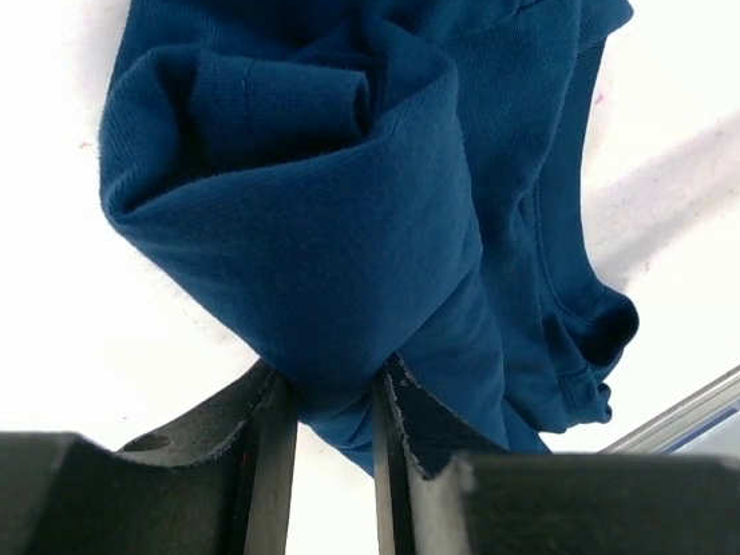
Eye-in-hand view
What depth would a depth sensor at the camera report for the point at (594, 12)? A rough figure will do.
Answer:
Maybe 136 mm.
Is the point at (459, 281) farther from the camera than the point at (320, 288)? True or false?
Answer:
true
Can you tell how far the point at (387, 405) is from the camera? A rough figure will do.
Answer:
That's 96 mm.
